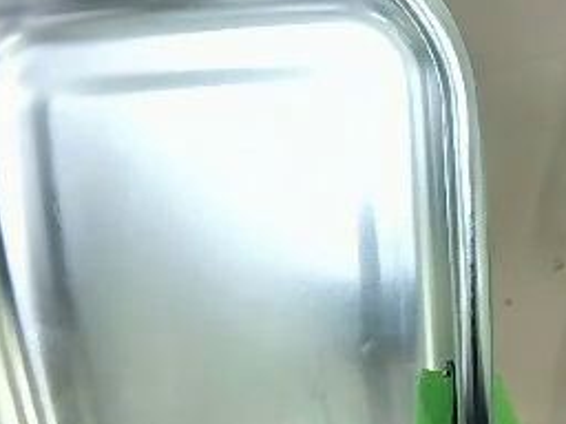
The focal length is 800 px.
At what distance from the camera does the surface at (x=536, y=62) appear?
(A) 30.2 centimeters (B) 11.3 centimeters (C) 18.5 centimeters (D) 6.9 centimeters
A
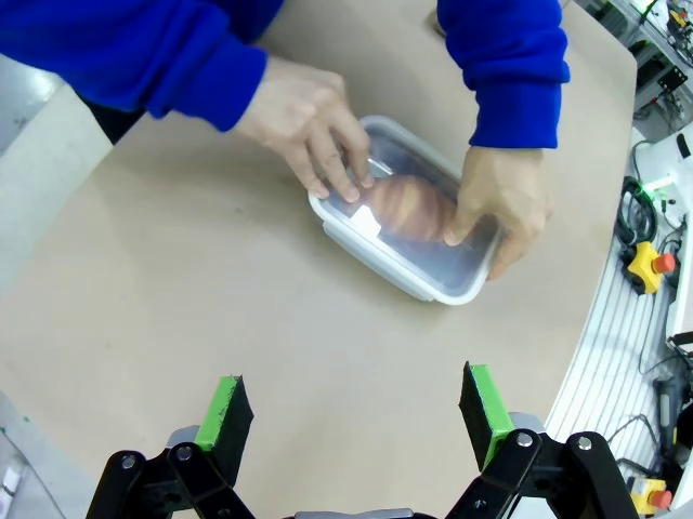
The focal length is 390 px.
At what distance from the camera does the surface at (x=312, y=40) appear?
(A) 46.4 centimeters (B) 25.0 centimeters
A
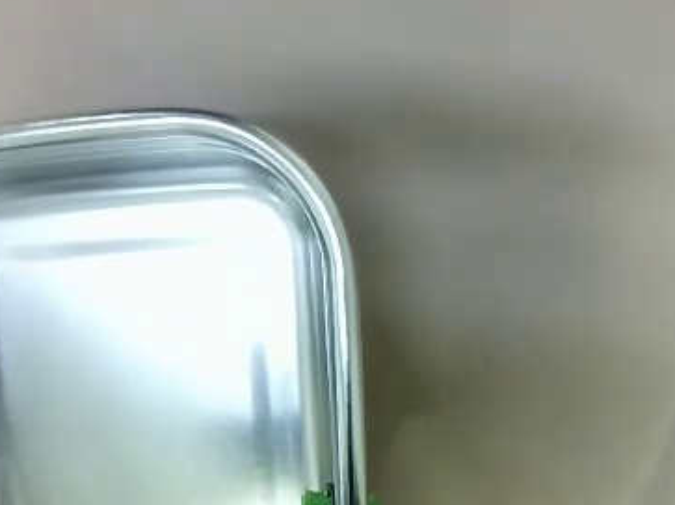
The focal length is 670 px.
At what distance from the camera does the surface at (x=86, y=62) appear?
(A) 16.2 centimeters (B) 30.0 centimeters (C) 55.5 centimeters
A
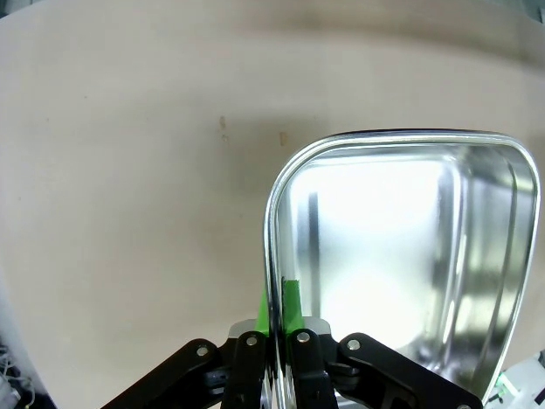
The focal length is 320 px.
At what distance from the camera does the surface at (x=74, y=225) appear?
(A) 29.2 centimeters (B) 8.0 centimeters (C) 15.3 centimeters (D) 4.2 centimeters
A
